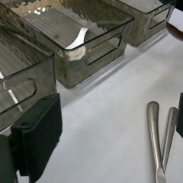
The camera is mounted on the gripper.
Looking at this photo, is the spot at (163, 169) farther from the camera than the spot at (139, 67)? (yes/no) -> no
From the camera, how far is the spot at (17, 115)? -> 21.8 centimetres
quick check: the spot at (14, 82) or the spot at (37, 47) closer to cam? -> the spot at (14, 82)
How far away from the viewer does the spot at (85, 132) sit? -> 22.4 centimetres
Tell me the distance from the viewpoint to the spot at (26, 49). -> 25.9 centimetres
